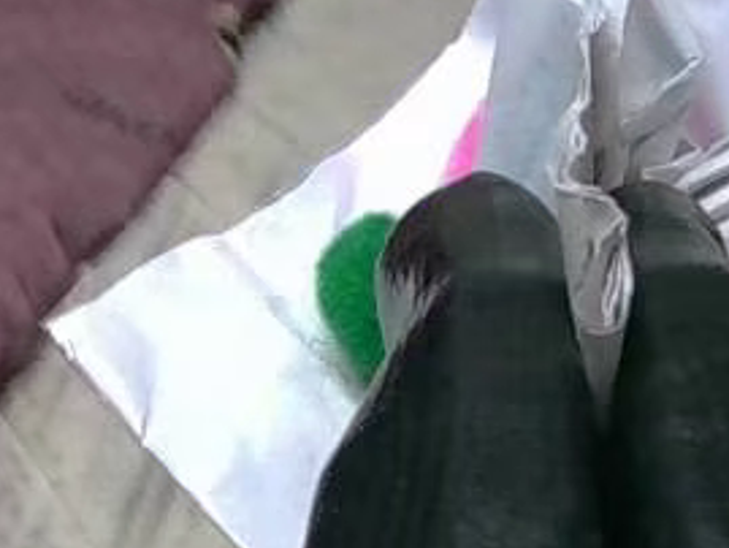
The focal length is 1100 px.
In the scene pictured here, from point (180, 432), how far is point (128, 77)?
76.7 centimetres

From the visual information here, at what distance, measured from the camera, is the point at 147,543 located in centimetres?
55.1

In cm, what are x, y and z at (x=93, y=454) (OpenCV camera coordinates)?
(-13.7, 9.1, 59.4)

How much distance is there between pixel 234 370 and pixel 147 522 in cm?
45.7

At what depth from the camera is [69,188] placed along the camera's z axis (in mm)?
737

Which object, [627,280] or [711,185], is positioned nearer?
[627,280]

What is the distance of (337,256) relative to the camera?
0.125m

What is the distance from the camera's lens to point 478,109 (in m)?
0.122

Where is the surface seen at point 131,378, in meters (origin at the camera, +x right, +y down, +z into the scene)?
(-0.025, 0.011, 0.124)

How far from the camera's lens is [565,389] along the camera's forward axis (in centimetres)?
6.5

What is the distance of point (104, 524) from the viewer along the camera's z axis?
22.03 inches

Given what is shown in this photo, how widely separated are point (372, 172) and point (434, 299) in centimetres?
6.2

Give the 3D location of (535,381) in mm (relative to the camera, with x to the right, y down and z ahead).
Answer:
(10, 6, 65)

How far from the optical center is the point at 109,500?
0.571m

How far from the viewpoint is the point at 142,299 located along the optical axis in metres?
0.124

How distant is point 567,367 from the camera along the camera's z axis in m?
0.067

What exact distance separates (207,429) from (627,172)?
2.07 inches

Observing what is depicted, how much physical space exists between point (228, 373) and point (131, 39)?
80.9 cm

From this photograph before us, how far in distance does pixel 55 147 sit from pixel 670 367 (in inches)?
29.36
